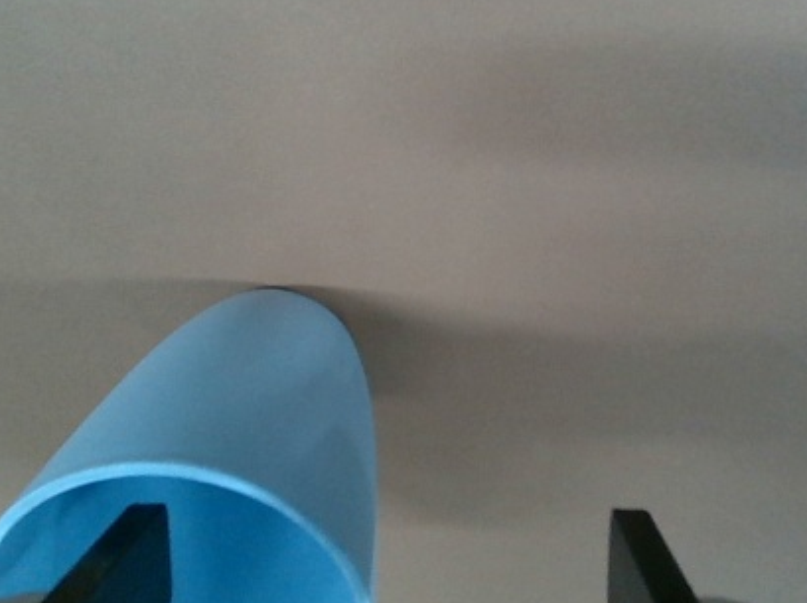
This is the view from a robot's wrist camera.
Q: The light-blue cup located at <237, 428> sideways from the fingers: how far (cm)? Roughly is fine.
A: Left by 3 cm
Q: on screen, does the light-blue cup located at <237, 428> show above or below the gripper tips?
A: Above
